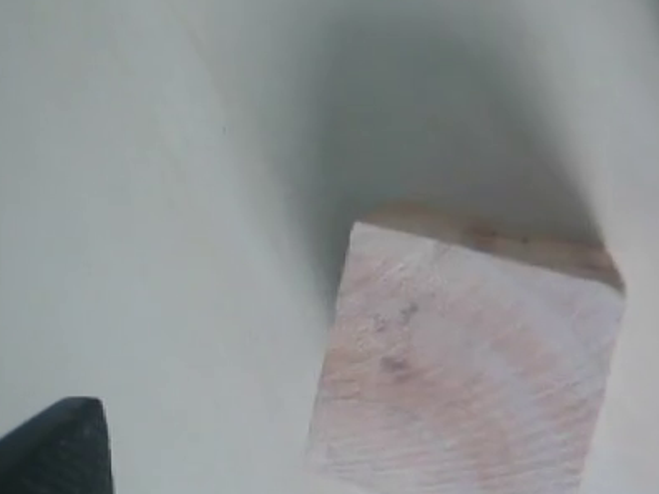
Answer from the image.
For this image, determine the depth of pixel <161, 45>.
I'd say 10.1 inches.
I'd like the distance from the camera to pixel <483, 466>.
Approximately 6.9 inches.
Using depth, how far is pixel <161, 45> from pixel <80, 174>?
Best guess: 1.9 inches.
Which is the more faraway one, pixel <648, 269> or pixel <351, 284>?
Pixel <648, 269> is further.
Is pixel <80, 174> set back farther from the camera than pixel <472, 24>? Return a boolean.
true
